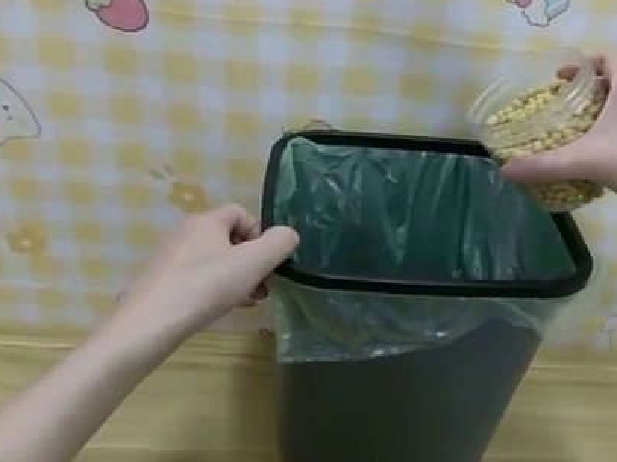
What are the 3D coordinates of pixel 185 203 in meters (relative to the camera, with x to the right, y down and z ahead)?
(-0.109, -0.027, 0.660)

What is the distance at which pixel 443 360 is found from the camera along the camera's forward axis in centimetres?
50.8

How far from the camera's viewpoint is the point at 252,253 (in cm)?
41.0

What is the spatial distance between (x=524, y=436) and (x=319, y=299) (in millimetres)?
326

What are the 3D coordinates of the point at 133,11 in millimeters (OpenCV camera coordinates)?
(-124, -176, 550)

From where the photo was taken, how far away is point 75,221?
676 millimetres

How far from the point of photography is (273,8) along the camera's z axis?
545 mm

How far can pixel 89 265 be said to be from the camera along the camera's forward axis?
70.6 centimetres

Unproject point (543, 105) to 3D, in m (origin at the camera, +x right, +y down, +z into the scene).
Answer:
(0.151, -0.090, 0.446)

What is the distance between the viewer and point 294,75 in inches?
22.71

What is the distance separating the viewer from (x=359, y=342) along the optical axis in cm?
43.7

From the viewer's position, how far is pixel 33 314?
0.744 m

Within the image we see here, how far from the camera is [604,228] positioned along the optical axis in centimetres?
64.2
